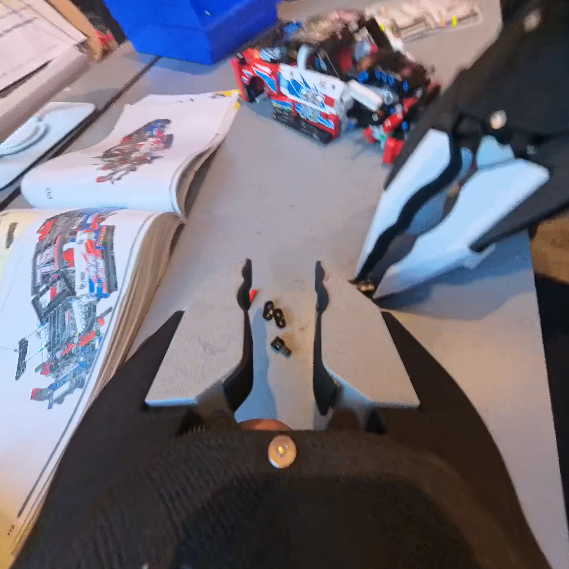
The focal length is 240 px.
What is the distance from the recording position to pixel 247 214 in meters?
0.24

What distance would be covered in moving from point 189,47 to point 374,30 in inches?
13.77

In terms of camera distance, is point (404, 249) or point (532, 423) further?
point (404, 249)

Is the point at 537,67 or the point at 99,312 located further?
the point at 99,312

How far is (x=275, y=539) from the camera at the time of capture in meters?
0.04

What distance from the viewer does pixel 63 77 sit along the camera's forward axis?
13.30 inches

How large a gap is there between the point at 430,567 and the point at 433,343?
0.465 ft

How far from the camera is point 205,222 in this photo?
0.24 metres

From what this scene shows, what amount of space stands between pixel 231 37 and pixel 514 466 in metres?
0.63

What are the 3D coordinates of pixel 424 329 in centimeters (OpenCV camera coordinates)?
(9.5, 3.1, 16.2)

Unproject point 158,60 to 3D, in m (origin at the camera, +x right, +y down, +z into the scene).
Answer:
(-0.256, -0.453, 0.483)

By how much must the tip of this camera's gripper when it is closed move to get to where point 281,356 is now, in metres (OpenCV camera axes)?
(-0.002, 0.066, 0.017)

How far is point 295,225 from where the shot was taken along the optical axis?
22.4 centimetres

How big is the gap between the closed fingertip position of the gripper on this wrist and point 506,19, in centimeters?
119.3

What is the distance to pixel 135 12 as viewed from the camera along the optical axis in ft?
1.42

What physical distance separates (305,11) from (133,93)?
1.217 feet

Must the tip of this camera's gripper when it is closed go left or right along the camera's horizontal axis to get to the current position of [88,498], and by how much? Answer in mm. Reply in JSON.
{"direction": "left", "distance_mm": 38}

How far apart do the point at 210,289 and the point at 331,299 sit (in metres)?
0.05

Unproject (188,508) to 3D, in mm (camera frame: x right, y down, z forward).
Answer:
(-17, 40, 42)

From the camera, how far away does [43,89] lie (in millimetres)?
315

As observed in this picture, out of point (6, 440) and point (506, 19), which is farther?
point (506, 19)

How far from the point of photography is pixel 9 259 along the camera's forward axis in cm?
21.9

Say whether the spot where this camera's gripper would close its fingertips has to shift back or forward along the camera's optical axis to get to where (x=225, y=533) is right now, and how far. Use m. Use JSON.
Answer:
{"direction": "back", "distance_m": 0.112}

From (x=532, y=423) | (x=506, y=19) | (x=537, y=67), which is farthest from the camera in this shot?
(x=506, y=19)

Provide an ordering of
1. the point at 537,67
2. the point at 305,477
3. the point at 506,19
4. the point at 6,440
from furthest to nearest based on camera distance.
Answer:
the point at 506,19 → the point at 6,440 → the point at 537,67 → the point at 305,477

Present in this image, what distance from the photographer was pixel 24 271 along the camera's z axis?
21.3 centimetres
